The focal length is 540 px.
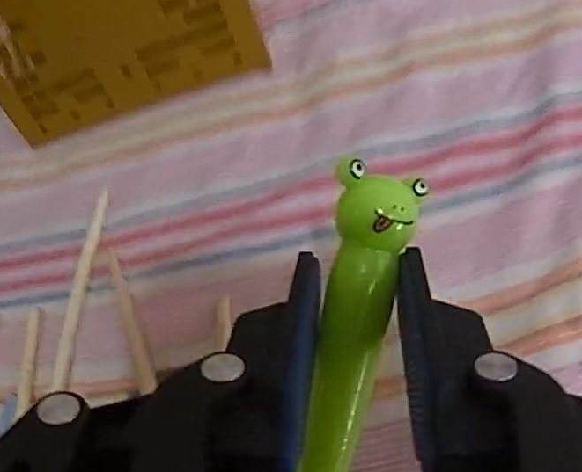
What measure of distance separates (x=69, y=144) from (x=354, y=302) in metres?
0.225

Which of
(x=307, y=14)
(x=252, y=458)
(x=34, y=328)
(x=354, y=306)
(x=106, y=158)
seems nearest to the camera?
(x=252, y=458)

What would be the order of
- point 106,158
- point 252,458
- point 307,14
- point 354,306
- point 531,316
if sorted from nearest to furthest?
point 252,458 < point 354,306 < point 531,316 < point 106,158 < point 307,14

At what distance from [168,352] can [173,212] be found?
6.4 cm

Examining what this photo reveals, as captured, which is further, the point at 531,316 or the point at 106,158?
the point at 106,158

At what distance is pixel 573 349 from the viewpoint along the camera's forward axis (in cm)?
15.5

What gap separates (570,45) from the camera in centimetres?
21.9

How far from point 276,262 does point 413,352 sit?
11.9 centimetres

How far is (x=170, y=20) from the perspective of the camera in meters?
0.243

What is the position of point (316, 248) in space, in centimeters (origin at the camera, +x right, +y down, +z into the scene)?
(0.9, 0.5, 20.4)

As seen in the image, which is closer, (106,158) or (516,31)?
(516,31)

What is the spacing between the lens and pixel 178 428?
0.230ft

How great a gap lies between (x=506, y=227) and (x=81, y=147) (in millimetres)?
217

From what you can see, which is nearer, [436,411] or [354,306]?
[436,411]

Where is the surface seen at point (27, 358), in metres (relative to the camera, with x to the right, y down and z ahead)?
(-0.111, 0.056, 0.208)

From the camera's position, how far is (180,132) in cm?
26.1

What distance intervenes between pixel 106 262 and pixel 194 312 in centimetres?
5.2

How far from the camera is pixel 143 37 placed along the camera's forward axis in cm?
24.8

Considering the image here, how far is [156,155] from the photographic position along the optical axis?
256 mm

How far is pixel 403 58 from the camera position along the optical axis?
245mm

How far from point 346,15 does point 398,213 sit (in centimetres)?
19.9

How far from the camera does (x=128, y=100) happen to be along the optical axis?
0.277m

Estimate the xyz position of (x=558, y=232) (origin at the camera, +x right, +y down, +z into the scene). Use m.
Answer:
(0.094, 0.002, 0.176)
